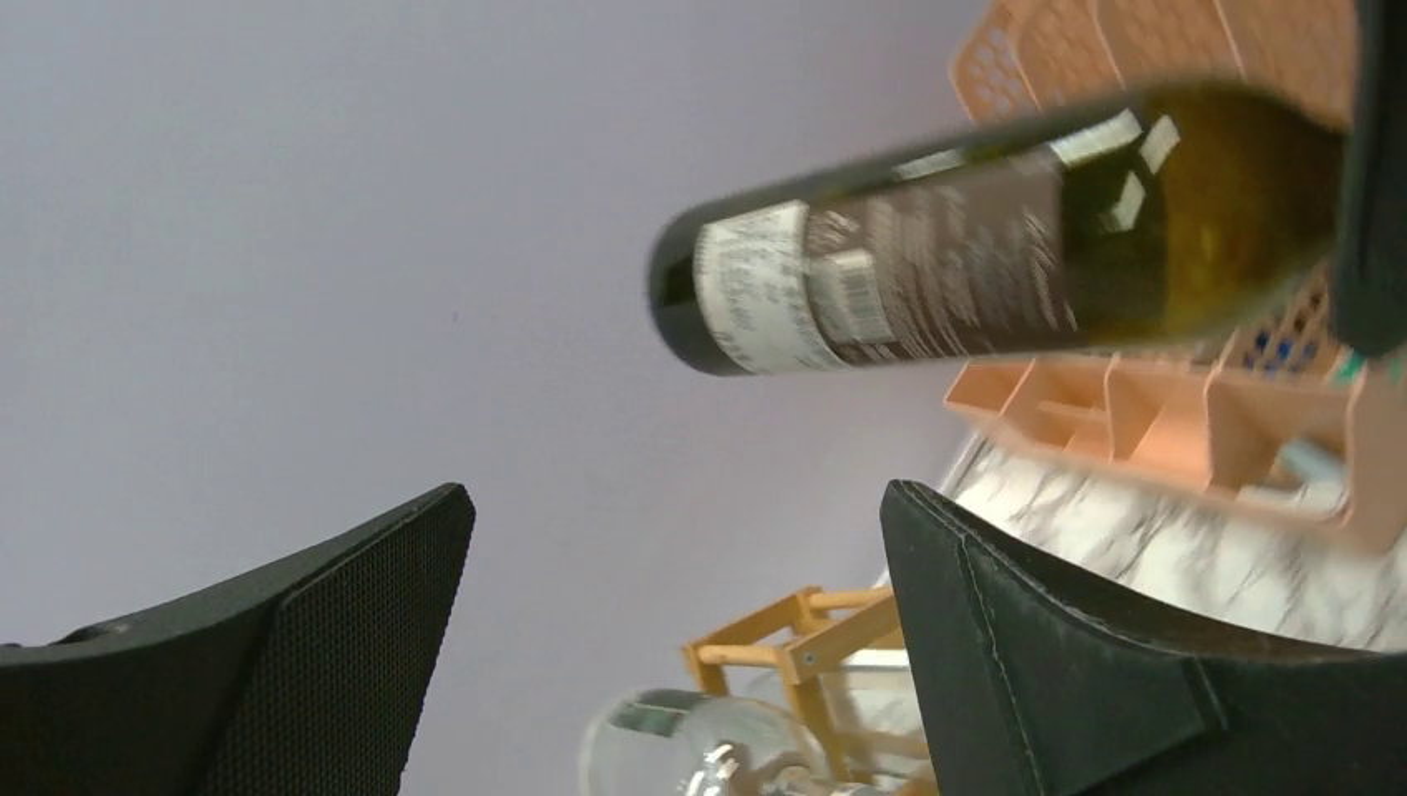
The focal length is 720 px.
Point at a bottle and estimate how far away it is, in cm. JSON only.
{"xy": [1110, 223], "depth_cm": 17.2}
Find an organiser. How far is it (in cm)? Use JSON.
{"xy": [1180, 422], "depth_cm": 52.5}
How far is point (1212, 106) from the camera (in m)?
0.17
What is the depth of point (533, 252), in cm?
60.9
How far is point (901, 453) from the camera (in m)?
0.75
